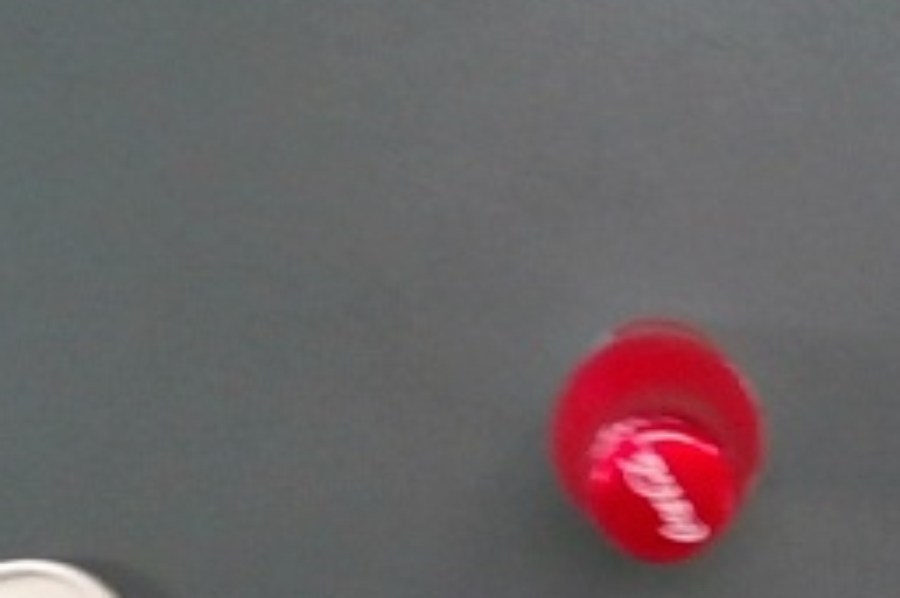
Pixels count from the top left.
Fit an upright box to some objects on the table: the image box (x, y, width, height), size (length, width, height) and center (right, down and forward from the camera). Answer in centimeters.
- red bottle: [553, 322, 210, 241]; [4.0, 4.0, 18.2]; [5.0, 2.7, 33.4] cm

